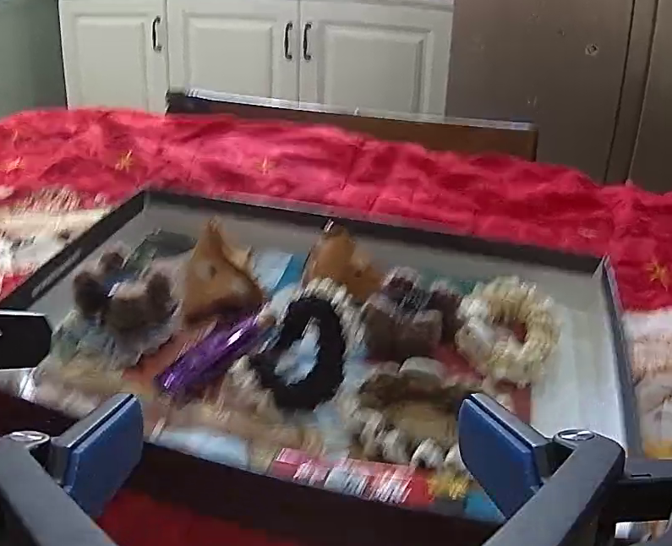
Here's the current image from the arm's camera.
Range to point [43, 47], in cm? Looks like 205.8 cm.
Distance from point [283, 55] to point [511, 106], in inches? About 30.1 in apart.
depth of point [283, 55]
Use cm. Its depth is about 179.4 cm.
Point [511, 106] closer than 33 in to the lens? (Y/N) N
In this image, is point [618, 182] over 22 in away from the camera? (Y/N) Y
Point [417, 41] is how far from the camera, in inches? Estimated at 65.5 in.
